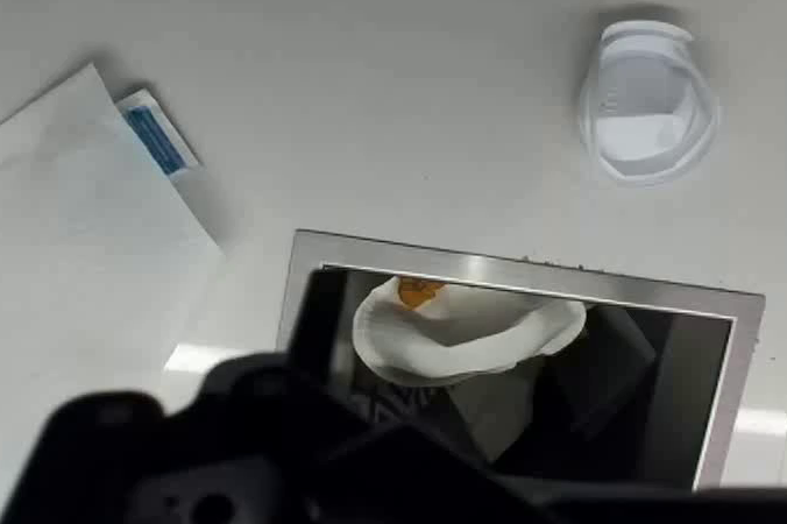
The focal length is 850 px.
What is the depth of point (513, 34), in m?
0.470
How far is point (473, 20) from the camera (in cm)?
46.6
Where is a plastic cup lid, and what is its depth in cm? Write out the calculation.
Pixel: (649, 104)
Endpoints: (646, 20), (646, 181)
Size in pixels = 181 - 20 = 161 px
Actual size ~ 9.1 cm
Distance = focal length * actual size / size in pixels = 850 * 9.1 / 161 = 48.0 cm
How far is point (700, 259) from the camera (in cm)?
51.3
